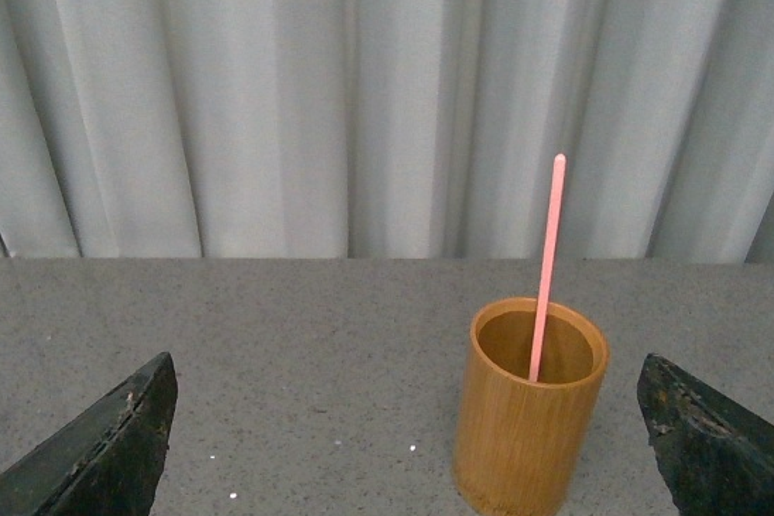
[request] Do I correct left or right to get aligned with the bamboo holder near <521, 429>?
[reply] right
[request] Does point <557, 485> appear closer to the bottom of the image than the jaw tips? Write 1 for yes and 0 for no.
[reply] 1
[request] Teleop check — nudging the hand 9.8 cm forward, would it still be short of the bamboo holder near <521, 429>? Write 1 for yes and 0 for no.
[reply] 1
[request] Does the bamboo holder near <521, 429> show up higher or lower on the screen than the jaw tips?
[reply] lower
